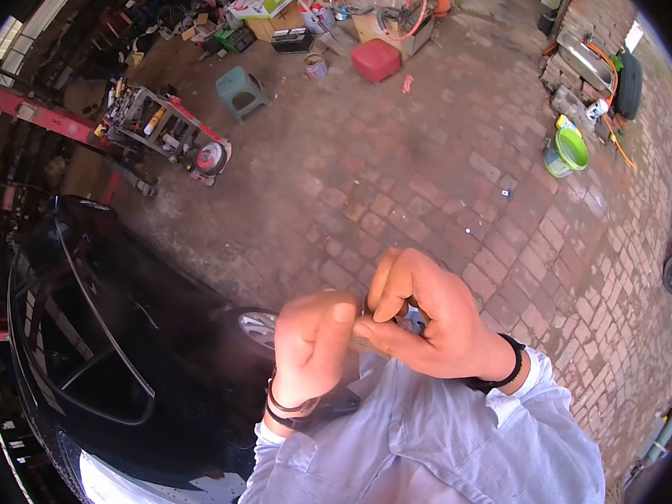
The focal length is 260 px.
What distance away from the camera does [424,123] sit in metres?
1.461

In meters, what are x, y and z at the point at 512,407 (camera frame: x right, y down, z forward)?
(0.170, 0.148, 0.172)

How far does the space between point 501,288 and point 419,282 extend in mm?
1511

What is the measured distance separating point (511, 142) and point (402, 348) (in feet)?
5.970

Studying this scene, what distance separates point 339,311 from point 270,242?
1.479 meters

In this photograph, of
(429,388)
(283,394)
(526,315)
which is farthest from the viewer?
(526,315)

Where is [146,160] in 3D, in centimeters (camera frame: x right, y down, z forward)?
(-188.0, -91.7, 195.9)

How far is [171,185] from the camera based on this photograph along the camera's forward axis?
1.892 metres

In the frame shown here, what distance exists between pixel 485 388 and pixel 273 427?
269mm

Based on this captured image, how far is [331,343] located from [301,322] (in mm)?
24

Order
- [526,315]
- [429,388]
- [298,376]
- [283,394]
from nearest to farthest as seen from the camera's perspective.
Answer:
1. [298,376]
2. [283,394]
3. [429,388]
4. [526,315]

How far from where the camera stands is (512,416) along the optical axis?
16.4 centimetres

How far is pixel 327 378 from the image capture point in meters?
0.180

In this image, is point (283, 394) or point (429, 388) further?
point (429, 388)

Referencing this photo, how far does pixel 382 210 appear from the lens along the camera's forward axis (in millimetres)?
1479

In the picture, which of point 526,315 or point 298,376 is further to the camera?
point 526,315

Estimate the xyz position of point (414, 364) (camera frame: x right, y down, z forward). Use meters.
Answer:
(0.054, 0.077, 0.161)

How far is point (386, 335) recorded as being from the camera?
0.529ft

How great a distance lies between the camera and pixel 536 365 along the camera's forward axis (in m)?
0.227

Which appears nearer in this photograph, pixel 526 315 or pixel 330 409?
pixel 330 409

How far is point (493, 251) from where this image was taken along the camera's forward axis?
1.324m

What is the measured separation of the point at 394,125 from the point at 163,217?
198.0 centimetres

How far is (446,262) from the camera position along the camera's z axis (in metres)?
1.403
